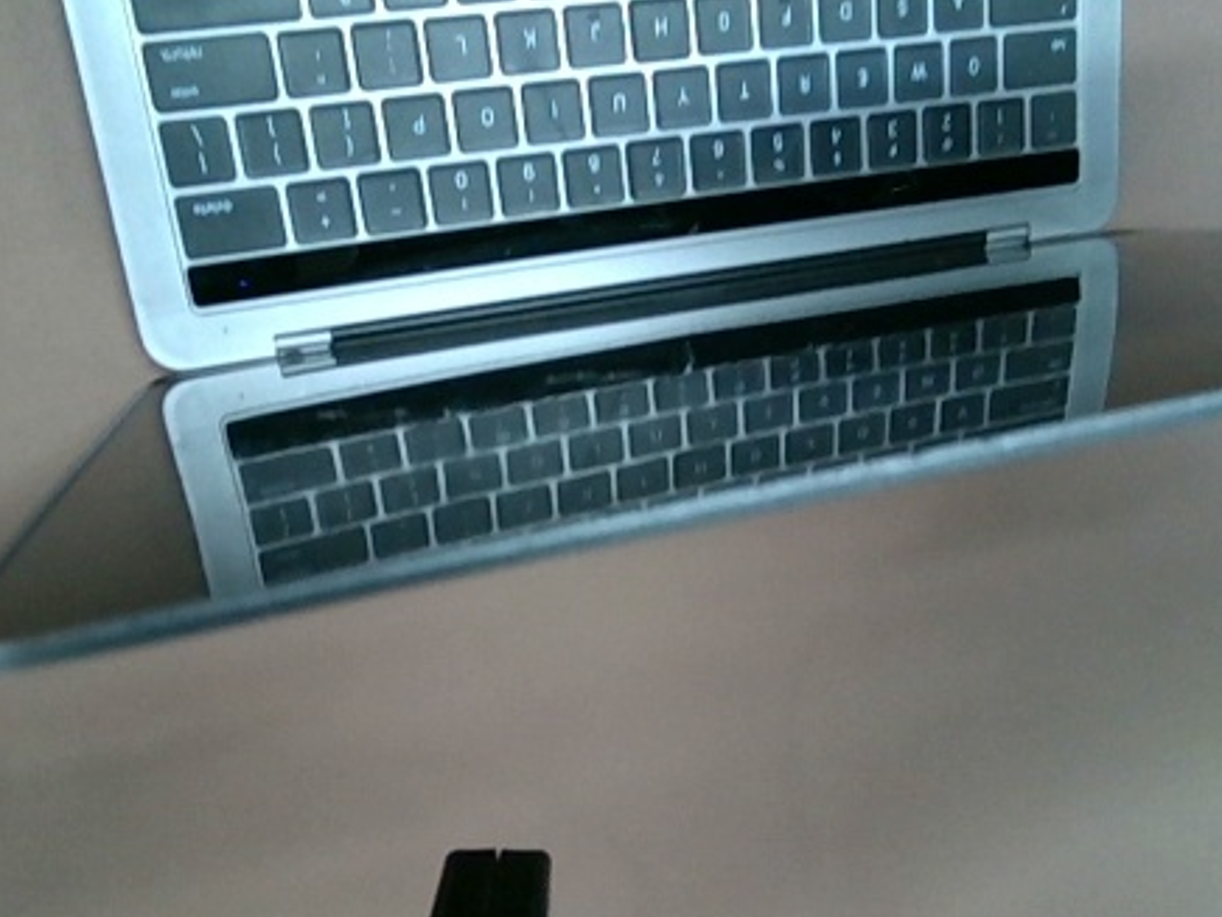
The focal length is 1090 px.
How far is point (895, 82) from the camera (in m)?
0.32
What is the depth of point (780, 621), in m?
0.37
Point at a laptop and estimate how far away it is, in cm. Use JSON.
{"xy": [497, 91], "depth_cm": 29.3}
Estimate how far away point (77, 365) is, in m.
0.29
